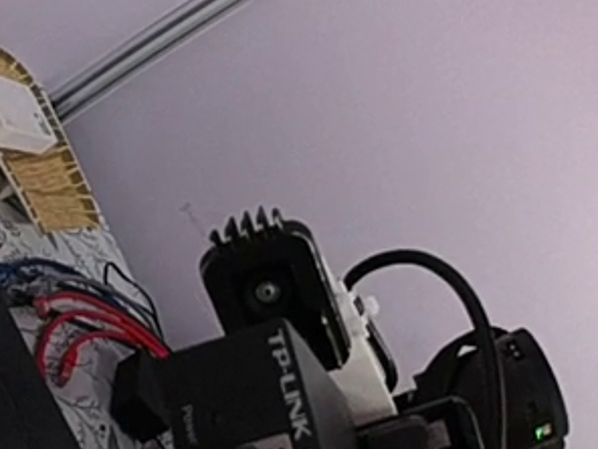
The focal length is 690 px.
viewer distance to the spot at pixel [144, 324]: 64 cm
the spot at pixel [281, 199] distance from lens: 81 cm
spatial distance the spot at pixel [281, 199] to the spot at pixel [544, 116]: 33 cm
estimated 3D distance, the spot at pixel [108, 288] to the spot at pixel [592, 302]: 53 cm
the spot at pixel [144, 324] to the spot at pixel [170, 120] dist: 31 cm
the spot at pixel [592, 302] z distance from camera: 73 cm
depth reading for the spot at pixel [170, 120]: 84 cm
